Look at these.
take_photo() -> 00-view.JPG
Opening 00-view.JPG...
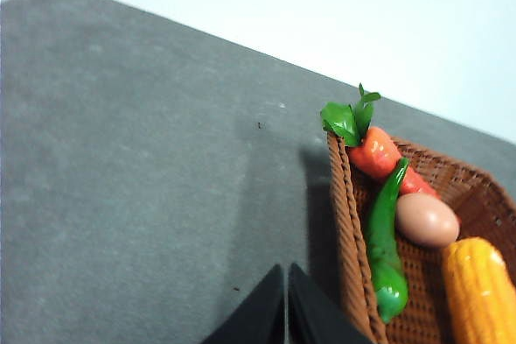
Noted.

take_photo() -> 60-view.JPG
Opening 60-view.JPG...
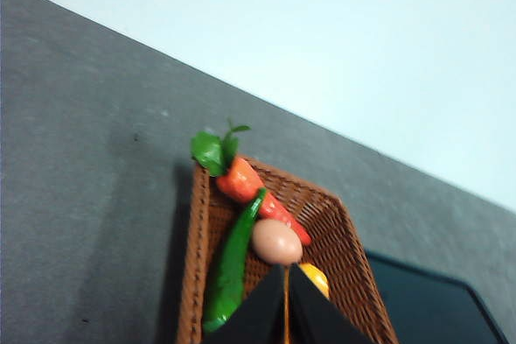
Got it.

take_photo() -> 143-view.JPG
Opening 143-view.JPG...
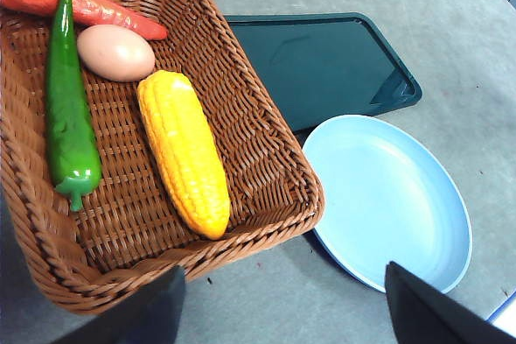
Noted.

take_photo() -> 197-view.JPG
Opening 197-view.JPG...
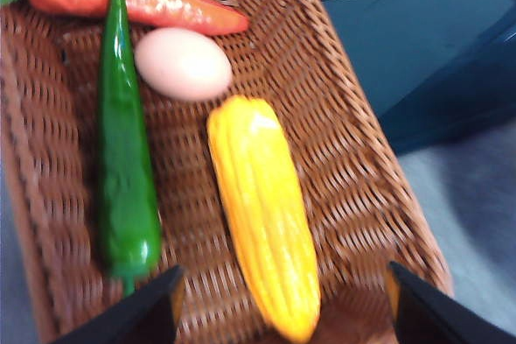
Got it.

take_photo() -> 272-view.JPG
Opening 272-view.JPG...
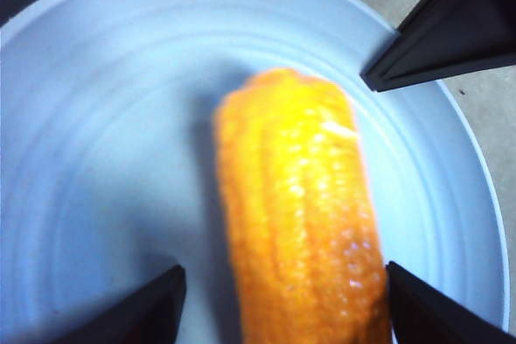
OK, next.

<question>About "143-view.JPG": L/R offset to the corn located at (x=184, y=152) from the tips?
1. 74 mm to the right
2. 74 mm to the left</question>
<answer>2. 74 mm to the left</answer>
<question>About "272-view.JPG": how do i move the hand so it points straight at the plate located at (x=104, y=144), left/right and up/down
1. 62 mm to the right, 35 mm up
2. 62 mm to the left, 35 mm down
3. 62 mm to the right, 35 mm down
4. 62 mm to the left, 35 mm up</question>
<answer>4. 62 mm to the left, 35 mm up</answer>
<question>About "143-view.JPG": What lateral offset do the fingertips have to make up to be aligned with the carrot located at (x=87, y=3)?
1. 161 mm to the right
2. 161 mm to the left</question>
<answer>2. 161 mm to the left</answer>
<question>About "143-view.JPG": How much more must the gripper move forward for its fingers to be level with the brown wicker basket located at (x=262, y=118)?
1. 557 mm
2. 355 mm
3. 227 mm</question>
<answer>3. 227 mm</answer>
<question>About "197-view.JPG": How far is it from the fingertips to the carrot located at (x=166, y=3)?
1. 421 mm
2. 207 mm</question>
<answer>2. 207 mm</answer>
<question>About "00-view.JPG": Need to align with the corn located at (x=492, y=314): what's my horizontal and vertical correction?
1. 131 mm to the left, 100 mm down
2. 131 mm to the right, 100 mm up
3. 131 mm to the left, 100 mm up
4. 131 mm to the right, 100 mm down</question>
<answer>4. 131 mm to the right, 100 mm down</answer>
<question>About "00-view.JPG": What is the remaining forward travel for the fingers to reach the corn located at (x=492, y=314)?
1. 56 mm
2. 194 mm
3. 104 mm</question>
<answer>3. 104 mm</answer>
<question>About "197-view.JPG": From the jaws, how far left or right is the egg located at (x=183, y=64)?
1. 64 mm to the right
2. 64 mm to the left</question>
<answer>2. 64 mm to the left</answer>
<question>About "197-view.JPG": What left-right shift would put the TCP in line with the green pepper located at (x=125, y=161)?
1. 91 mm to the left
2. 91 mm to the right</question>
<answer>1. 91 mm to the left</answer>
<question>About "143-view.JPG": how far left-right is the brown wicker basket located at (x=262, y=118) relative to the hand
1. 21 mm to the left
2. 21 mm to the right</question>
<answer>1. 21 mm to the left</answer>
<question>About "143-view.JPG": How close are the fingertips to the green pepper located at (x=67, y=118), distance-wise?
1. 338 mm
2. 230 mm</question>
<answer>2. 230 mm</answer>
